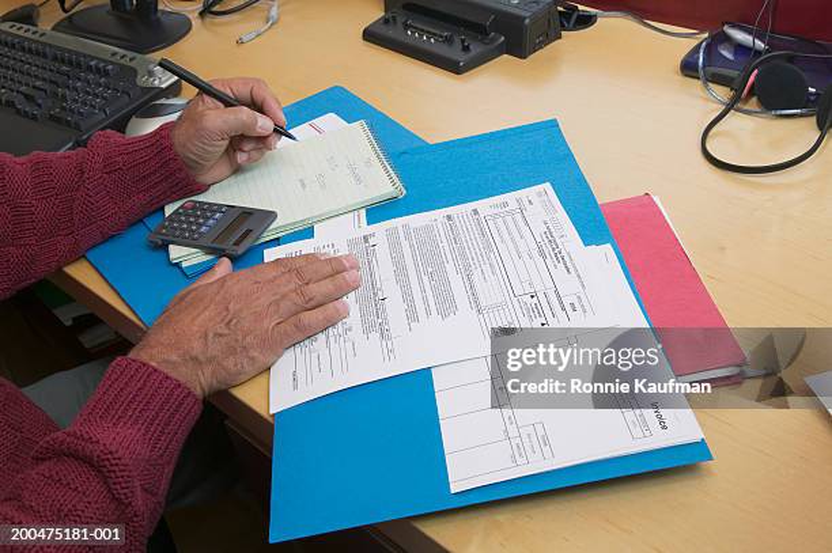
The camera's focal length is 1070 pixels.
### Determine whether the knit sweater cuff at (x=142, y=413) is wider than 140 millimetres. Yes or no?
no

### Estimate the pen's real width, not how big it looks in the image. I need it in millimeters. Say it as you would aloud.
eight millimetres

### Tell which is farther away: the pen or the blue file folder at (x=392, y=413).
the pen

### Can you estimate how long the pen is? I need it in millimeters. Say it as you would aloud.
one hundred forty-four millimetres

